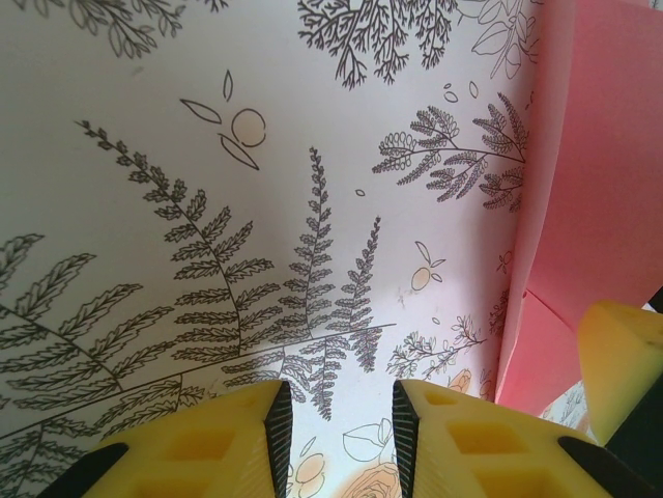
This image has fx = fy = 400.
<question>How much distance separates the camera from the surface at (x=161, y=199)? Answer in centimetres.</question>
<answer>Close to 7.2 centimetres.</answer>
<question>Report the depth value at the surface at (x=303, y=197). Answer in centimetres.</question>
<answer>Looks like 9.1 centimetres.</answer>
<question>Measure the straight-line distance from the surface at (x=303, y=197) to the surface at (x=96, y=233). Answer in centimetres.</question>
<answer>Estimated: 4.2 centimetres.</answer>
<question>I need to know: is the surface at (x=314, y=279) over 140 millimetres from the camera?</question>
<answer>no</answer>
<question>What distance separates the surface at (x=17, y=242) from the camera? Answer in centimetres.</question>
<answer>Approximately 6.1 centimetres.</answer>
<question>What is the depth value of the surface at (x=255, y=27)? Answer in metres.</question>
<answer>I'd estimate 0.074 metres.</answer>
